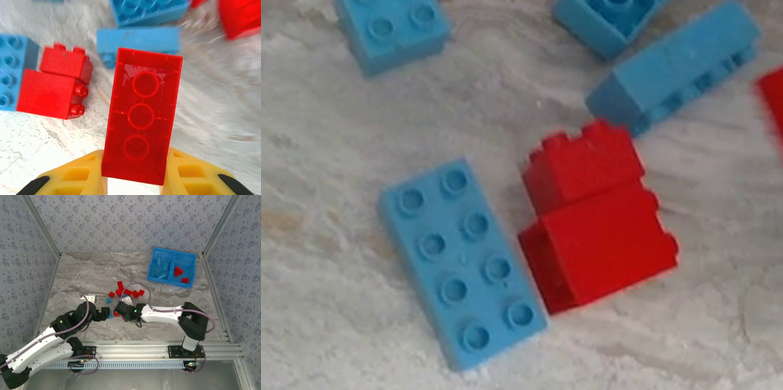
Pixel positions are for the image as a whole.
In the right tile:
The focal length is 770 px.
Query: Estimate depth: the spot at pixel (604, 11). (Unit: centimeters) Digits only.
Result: 29.0
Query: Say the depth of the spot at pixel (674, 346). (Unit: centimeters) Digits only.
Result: 28.5
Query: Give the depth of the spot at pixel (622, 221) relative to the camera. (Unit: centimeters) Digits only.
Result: 25.7
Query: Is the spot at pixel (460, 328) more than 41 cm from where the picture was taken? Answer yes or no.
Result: No
